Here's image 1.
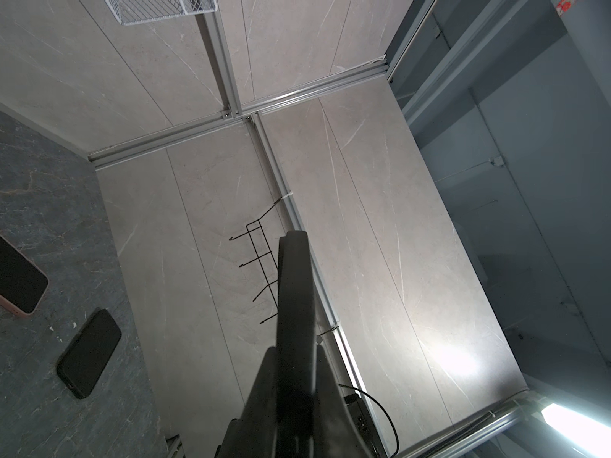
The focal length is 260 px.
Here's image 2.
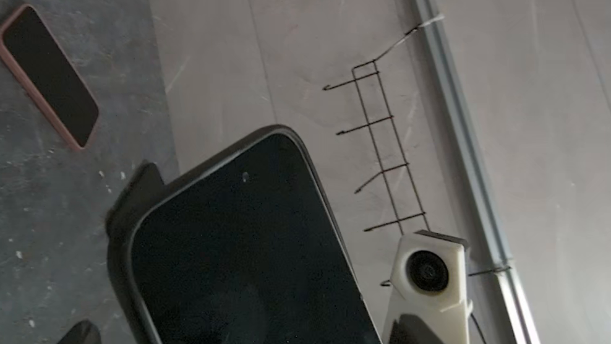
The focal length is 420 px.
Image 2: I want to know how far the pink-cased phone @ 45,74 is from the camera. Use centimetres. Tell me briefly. Depth: 44.1 cm.
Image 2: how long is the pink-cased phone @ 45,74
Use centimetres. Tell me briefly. It's 15.0 cm long.
